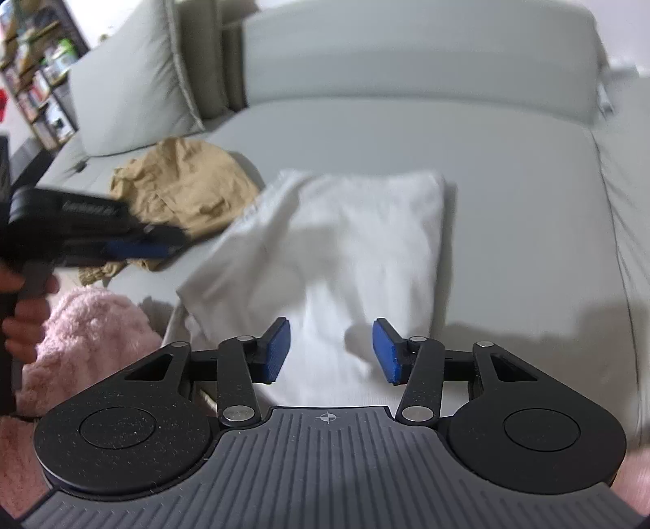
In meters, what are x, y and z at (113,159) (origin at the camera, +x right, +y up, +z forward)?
(-0.755, 0.353, 0.812)

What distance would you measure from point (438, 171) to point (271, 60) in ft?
1.959

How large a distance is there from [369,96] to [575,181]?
47.3cm

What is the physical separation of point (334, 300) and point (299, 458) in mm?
206

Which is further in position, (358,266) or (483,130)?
(483,130)

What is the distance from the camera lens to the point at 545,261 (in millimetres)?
236

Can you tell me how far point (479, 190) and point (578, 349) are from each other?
217mm

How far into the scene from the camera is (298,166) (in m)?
0.447

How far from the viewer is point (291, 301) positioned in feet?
0.850

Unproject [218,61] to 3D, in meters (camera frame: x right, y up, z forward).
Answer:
(-0.321, 0.566, 0.684)

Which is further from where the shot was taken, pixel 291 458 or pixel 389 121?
pixel 389 121

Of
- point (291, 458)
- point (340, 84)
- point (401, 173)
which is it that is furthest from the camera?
point (340, 84)

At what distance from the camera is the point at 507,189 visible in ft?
1.043

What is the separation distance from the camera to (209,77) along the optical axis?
2.266ft

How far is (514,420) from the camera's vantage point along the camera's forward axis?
51 millimetres

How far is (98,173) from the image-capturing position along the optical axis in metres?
0.780

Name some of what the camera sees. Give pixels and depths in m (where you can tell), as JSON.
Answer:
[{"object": "backrest", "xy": [406, 56], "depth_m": 0.522}, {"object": "pale garment", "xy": [341, 260], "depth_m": 0.281}, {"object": "grey sofa seat", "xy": [507, 195], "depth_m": 0.311}, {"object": "pink fluffy blanket", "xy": [85, 337]}]

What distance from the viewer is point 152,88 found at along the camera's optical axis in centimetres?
61.1
